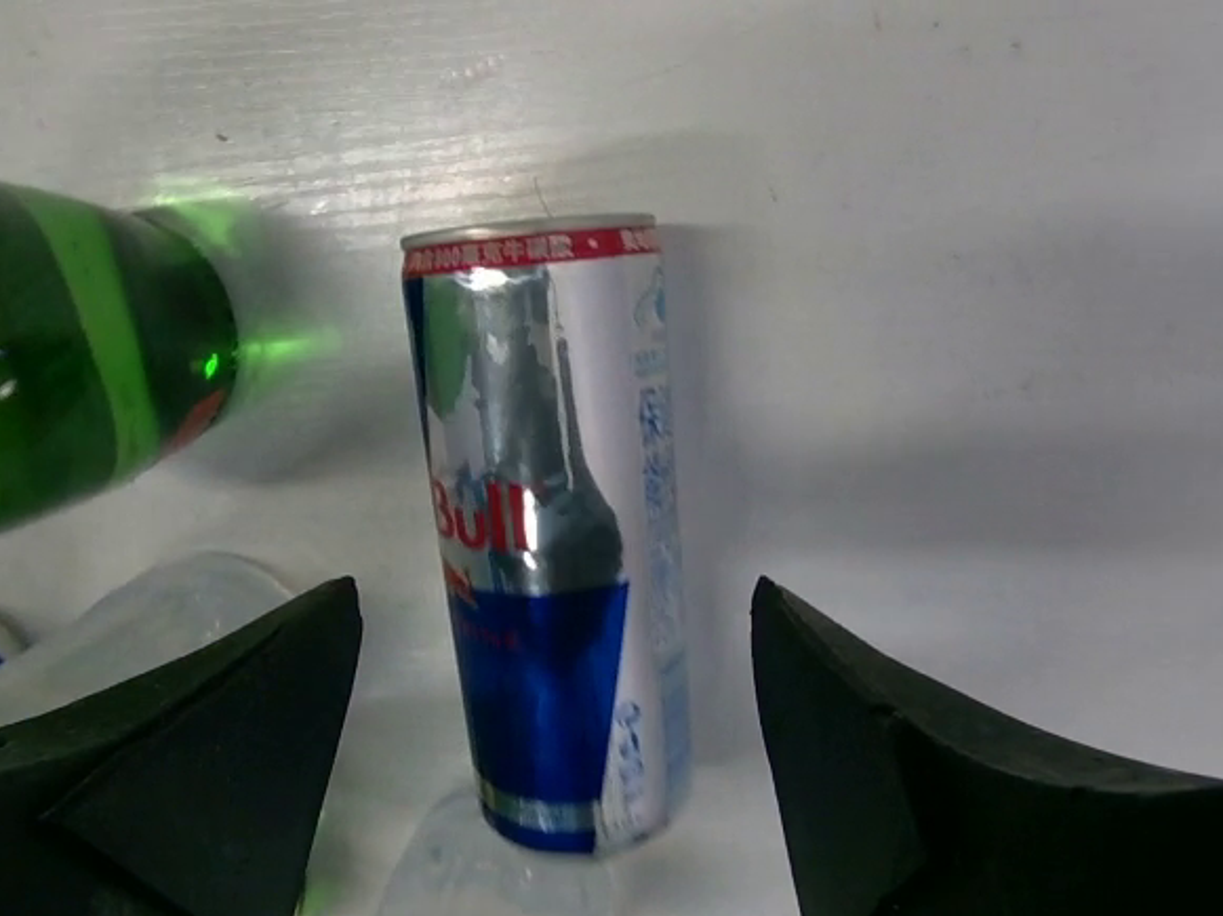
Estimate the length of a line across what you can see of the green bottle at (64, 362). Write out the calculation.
Real size ~ 6.2 cm
Endpoints: (64, 198), (64, 502)
Size in the image = 502 - 198 = 304 px
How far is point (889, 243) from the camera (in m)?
0.18
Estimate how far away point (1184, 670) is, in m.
0.20
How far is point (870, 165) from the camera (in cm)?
17.9
